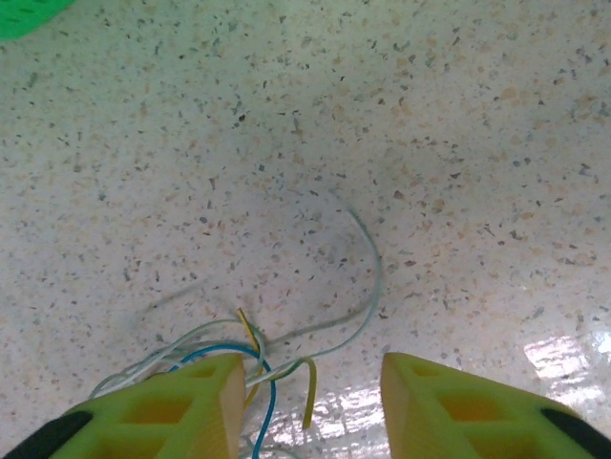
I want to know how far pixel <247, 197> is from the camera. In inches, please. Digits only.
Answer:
5.7
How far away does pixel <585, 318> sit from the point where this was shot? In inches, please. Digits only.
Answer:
4.7
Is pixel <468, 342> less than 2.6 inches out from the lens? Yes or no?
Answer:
No
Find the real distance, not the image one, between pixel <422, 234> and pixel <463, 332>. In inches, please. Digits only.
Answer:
1.5
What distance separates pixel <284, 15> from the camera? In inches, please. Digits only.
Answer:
5.2
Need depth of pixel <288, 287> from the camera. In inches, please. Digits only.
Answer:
5.8
